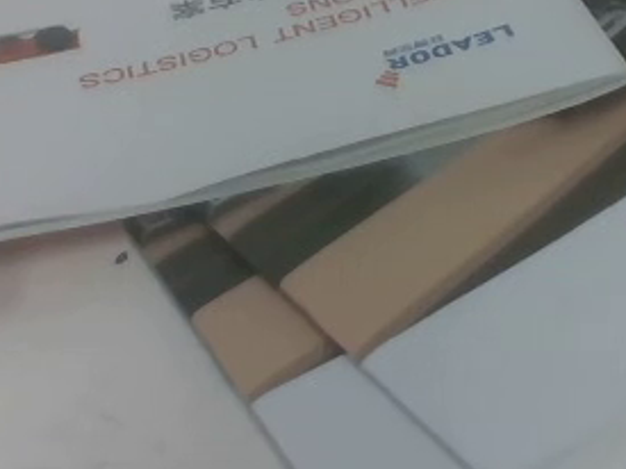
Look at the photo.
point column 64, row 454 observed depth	31 cm
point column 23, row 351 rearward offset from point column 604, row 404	5 cm
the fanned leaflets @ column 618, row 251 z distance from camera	32 cm
